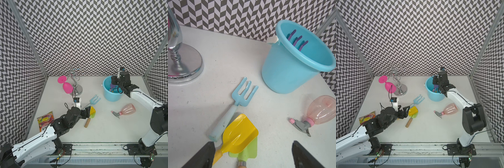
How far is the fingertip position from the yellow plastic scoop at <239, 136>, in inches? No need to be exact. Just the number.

7

